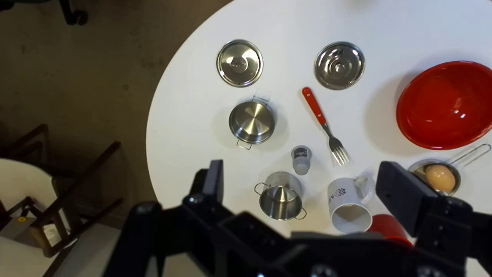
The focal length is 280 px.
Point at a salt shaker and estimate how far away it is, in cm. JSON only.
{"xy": [301, 158], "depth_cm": 59.5}
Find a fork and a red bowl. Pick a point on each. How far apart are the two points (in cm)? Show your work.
Fork: pixel (322, 118), depth ≈ 58.3 cm
Red bowl: pixel (434, 111), depth ≈ 53.9 cm
Gap in the image plane ≈ 20.2 cm
Depth gap = 58.3 − 53.9 = 4.4 cm
Distance = √(gap in the image plane² + depth gap²) = √(20.2² + 4.4²) = 20.7 cm
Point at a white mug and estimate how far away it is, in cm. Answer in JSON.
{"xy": [347, 198], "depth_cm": 56.5}
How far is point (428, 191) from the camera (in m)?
0.128
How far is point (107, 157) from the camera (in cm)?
175.3
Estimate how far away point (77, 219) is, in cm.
156.2
